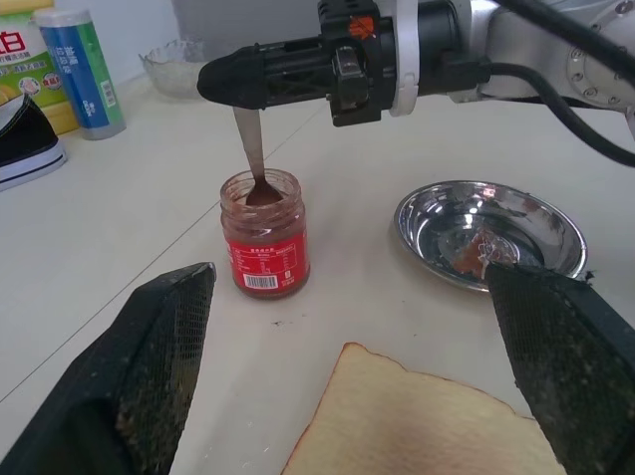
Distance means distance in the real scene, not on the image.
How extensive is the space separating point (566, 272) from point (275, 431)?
0.219 meters

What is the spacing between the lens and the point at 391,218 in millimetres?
355

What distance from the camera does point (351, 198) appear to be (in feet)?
1.262

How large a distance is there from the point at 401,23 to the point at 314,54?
42mm

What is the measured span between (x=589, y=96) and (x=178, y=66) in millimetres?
536

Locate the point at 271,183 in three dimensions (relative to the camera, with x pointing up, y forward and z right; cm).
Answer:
(3.5, 26.2, -3.0)

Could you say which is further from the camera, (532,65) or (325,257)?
(325,257)

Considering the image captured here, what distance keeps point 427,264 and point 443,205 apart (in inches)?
3.54

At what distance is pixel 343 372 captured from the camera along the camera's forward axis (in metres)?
0.221

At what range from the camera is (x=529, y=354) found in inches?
3.14

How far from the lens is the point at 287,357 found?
24.3 centimetres

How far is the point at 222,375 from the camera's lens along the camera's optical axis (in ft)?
0.768

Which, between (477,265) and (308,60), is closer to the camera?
(308,60)

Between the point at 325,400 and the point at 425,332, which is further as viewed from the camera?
the point at 425,332

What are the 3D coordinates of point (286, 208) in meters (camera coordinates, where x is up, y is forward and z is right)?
(0.018, 0.250, -0.020)

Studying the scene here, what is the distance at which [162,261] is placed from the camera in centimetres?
32.1

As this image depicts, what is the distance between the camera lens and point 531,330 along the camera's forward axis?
79 millimetres
